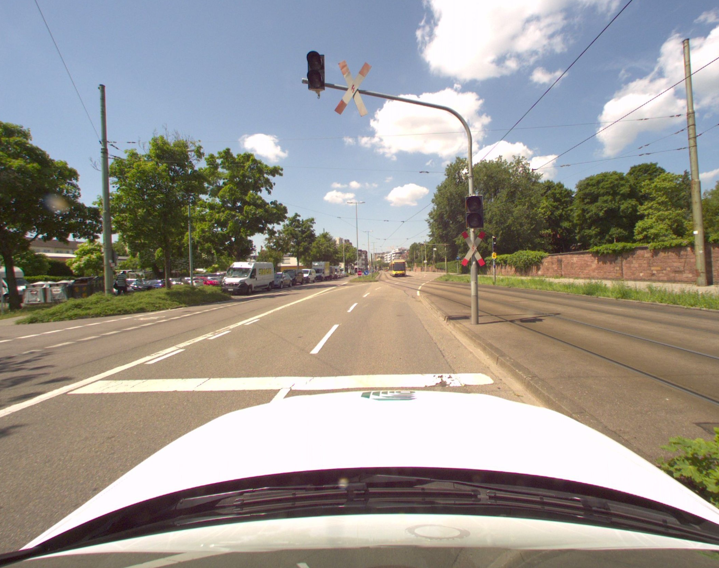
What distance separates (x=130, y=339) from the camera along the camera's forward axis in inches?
337

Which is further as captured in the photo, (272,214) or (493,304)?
(272,214)

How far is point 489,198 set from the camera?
51.5 m

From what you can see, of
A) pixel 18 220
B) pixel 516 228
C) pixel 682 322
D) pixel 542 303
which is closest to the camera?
pixel 682 322

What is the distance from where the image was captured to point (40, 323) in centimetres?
1419

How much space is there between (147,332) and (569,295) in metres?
15.4

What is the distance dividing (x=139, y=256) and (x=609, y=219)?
295 ft

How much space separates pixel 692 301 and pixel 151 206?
77.9 ft

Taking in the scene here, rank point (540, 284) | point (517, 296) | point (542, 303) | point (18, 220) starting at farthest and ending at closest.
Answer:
point (18, 220) > point (540, 284) > point (517, 296) > point (542, 303)

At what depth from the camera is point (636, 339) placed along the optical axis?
18.4 feet

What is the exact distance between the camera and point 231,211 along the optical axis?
97.0 feet

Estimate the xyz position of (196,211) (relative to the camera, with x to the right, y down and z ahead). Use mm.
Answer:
(-12764, -5723, 27069)

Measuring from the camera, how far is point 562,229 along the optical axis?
66759mm

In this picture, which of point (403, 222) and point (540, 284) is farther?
point (403, 222)

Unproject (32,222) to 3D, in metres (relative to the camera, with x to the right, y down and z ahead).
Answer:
(-19.81, -3.76, 21.69)

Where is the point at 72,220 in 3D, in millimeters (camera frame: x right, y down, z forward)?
(-17427, -3884, 21571)

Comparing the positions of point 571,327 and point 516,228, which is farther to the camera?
point 516,228

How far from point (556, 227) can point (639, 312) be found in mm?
68671

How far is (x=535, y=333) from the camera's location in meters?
6.52

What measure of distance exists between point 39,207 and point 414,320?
22484 millimetres

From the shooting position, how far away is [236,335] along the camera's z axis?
830 cm

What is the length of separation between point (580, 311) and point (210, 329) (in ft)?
33.6

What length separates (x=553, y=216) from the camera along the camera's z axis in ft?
211
